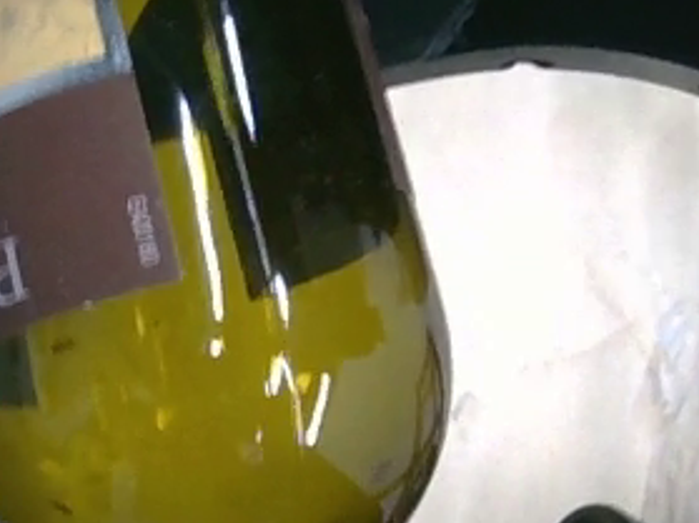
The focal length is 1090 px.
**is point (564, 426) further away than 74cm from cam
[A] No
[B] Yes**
A

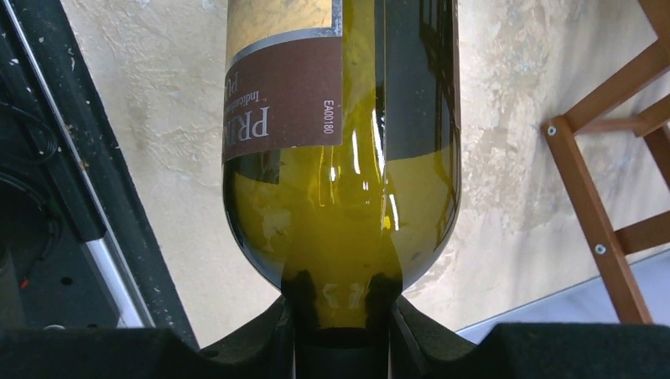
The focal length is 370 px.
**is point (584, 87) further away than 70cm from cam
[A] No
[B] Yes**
A

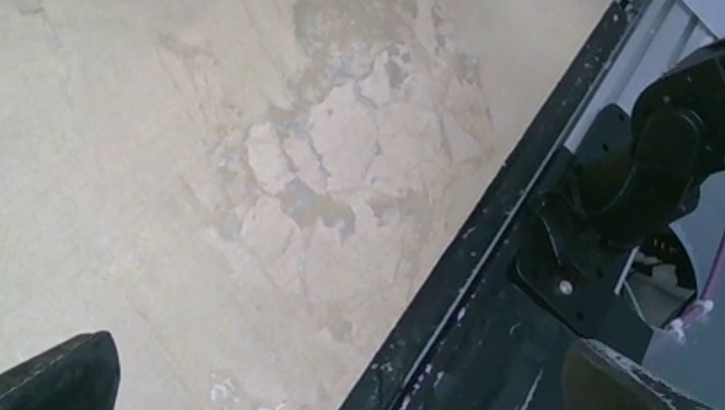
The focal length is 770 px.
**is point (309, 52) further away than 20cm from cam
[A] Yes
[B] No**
A

